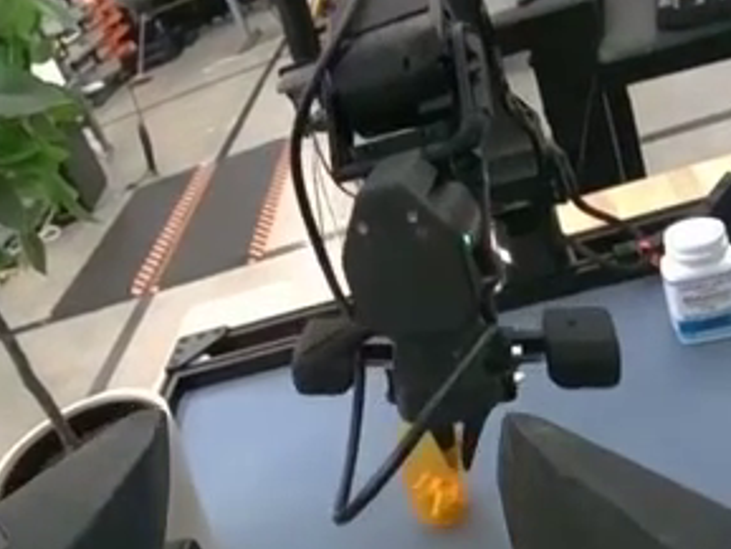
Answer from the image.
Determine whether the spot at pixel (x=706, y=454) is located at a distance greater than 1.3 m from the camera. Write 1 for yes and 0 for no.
0
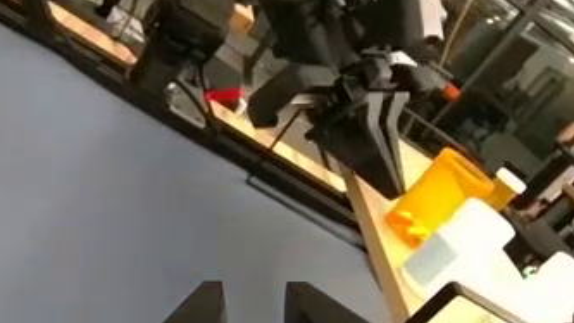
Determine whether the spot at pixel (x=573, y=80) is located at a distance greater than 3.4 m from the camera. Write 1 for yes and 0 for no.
1
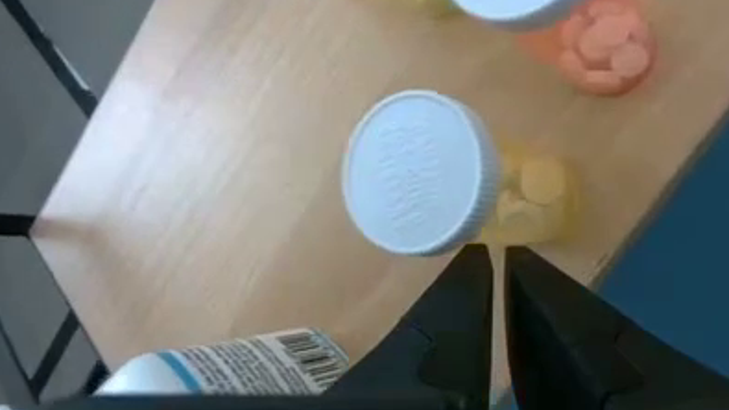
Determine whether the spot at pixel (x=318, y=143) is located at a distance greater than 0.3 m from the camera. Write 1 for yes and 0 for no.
0
